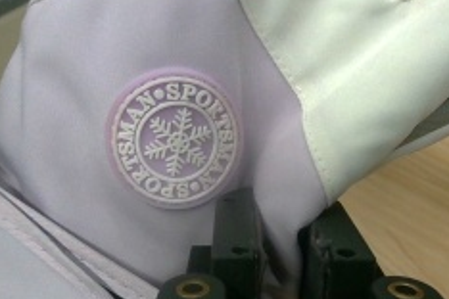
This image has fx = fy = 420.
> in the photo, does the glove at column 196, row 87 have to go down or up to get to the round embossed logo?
down
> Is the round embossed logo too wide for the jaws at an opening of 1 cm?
Yes
